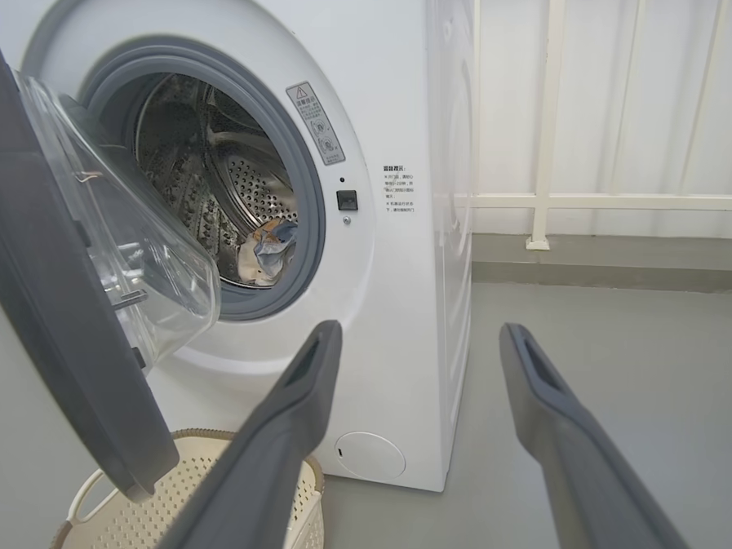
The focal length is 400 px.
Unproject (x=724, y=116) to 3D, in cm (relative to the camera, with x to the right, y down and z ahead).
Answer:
(92.4, -41.1, 90.4)

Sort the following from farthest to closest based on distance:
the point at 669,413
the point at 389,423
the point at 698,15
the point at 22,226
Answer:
the point at 698,15
the point at 669,413
the point at 389,423
the point at 22,226

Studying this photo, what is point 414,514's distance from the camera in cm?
56.7

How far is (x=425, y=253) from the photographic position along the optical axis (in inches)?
15.96

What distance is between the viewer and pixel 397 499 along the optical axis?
59.0 centimetres

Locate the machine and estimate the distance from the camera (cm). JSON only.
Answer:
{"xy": [392, 220], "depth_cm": 40.0}

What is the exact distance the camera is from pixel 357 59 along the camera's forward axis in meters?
0.34

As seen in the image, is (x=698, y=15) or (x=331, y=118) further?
(x=698, y=15)

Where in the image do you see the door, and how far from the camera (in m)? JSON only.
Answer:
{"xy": [10, 243], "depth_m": 0.191}

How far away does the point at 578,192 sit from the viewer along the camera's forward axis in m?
1.10

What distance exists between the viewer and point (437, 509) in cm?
56.7

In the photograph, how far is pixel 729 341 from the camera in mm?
810

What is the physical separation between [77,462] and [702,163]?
1.58 m

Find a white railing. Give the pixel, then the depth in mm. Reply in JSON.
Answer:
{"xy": [620, 198], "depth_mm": 1031}

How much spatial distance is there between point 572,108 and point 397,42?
0.90 m

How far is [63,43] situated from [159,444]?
1.381 ft

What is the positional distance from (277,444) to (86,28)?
514 mm

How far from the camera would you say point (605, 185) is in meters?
1.07

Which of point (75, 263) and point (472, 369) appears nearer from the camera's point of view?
point (75, 263)

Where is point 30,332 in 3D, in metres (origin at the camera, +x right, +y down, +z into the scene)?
(-0.161, 0.028, 0.204)

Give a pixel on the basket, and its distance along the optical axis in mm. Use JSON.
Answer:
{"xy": [155, 513], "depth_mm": 578}
